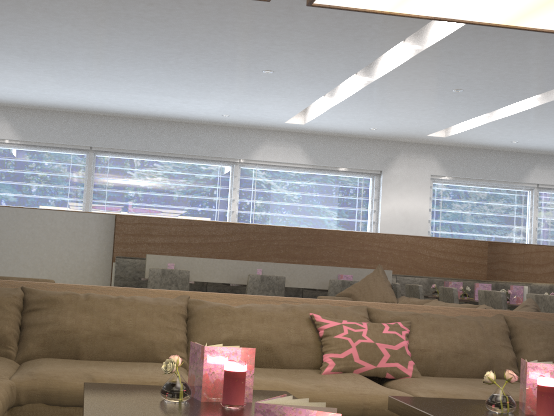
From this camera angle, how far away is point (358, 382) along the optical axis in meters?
3.40

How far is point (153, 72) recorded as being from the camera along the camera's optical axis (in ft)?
25.8

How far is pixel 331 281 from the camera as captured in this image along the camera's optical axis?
4.08 metres

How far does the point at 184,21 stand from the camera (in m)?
6.16

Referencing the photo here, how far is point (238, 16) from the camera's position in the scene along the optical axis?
597cm

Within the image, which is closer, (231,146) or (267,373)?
(267,373)

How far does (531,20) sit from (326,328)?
5.04 ft

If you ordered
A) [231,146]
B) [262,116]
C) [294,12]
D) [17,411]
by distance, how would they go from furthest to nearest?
[231,146] > [262,116] > [294,12] > [17,411]

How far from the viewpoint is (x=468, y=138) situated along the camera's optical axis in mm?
10522

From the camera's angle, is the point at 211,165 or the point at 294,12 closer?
the point at 294,12

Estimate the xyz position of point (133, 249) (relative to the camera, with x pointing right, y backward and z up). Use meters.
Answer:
(-0.64, -3.89, -0.18)

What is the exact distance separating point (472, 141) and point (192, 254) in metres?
7.37

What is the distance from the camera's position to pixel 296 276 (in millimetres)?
4042

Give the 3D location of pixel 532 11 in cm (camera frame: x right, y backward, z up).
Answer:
(102, -361, 79)

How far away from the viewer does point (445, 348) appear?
3.79m

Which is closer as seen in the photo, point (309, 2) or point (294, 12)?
point (309, 2)

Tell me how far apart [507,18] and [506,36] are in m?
2.52

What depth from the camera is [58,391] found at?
2971 mm

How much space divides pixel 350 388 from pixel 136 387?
89 cm

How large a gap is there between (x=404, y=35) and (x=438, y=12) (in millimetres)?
2595

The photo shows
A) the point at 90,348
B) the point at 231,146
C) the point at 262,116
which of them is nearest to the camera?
the point at 90,348

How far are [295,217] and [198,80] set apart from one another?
3.22m

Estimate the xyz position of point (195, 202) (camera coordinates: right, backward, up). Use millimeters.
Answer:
(-985, -10626, 66)
